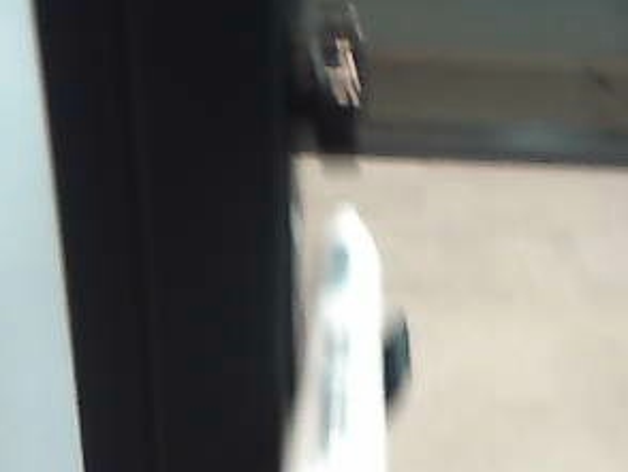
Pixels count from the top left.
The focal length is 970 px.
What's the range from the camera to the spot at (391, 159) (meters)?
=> 2.273 m.
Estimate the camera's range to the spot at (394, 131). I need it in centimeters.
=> 222.3 cm.
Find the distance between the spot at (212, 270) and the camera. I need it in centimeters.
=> 14.5 cm.
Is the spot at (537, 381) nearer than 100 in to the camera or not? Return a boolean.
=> True
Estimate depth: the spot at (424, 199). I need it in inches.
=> 82.8 in.
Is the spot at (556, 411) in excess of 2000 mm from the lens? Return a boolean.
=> False
